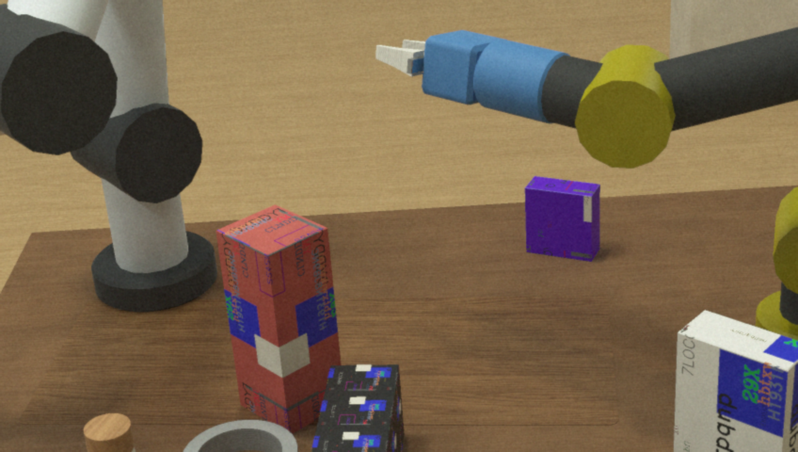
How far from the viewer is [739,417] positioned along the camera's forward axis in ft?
3.35

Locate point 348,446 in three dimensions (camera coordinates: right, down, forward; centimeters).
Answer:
(-4.1, 17.9, 109.5)

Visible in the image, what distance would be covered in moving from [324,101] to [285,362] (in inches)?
105.92

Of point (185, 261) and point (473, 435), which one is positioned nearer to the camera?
point (473, 435)

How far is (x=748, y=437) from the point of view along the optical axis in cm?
102.3

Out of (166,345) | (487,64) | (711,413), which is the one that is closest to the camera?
(711,413)

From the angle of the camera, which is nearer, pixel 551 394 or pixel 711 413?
pixel 711 413

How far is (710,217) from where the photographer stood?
1575 millimetres

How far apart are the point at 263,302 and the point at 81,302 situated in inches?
15.05

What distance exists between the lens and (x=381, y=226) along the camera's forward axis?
1611 mm

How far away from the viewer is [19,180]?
11.469 feet

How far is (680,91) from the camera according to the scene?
1125 millimetres

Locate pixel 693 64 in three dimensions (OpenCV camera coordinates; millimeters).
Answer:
(247, -135, 1132)

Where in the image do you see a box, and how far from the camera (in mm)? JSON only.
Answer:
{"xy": [279, 314], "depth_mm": 1187}

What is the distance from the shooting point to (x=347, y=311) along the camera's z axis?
1.44 meters

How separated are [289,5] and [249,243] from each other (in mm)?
3603

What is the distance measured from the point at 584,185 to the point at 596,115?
0.37 meters

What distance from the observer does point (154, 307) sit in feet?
4.78
